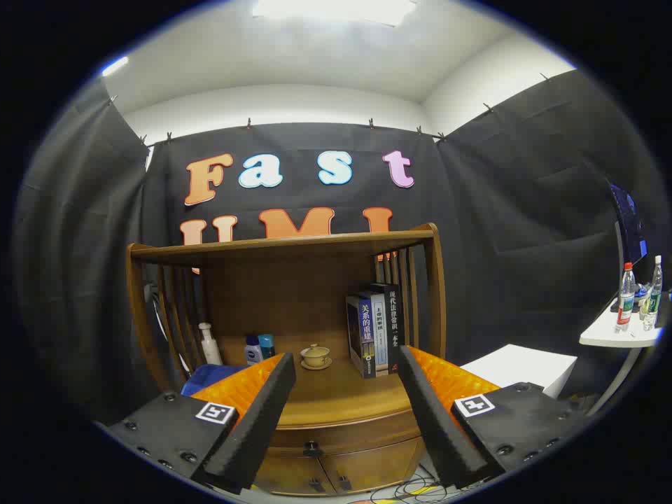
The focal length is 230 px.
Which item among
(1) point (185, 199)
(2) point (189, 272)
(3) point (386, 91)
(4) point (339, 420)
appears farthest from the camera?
(3) point (386, 91)

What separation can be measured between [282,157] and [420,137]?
1.090 meters

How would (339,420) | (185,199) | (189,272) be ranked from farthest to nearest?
(185,199)
(189,272)
(339,420)

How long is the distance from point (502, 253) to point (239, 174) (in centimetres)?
161.3

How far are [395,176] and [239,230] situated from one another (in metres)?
1.021

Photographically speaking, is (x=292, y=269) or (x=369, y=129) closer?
(x=292, y=269)

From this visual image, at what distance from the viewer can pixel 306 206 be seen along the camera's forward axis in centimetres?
123.4

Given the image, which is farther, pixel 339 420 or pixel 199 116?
pixel 199 116

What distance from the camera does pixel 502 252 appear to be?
1.064m

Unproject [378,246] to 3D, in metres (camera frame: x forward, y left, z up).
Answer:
(0.497, -0.093, 0.014)

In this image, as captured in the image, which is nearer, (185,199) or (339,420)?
(339,420)

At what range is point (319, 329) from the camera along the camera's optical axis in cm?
70.6

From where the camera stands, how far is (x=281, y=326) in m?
0.692

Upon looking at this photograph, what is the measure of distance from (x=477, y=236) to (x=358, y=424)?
1.349 meters

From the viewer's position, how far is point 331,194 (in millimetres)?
1272

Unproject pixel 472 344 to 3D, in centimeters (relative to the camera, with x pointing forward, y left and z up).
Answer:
(114.7, -86.1, -65.8)

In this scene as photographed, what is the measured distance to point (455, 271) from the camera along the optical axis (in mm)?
1296

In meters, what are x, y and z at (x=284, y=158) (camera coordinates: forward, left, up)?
(1.269, 0.316, 0.654)

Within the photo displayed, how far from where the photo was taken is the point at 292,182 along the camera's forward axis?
1.246 m

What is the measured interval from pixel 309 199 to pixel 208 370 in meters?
1.065

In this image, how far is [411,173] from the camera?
1.412 m

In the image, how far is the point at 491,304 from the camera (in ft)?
3.581

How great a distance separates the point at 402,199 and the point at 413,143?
604 millimetres
